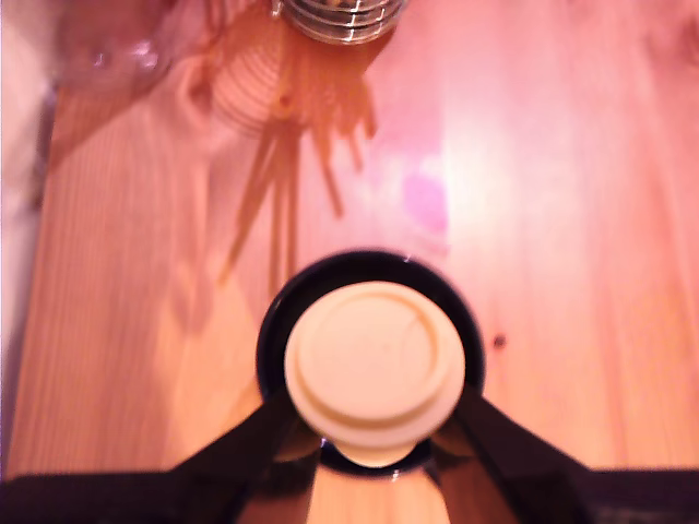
What's the length of the vector from the spot at (368,426) to the spot at (461,119), in meters? No need to be exact. Number only. 0.25
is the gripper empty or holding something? holding something
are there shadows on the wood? yes, there are shadows across the wood, some of them thin and streaky.
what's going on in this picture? a gripper is holding a round cream-coloured object over a dark round dish on a light wooden surface.
For this image, determine the depth of the spot at (86,355). Answer in meters. No need to be exact. Number only. 0.26
how far is the table at (513,164) from the spot at (64,431) in real life
Answer in meters. No need to be exact. Number only. 0.29
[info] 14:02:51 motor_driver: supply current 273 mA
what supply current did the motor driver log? 273 mA
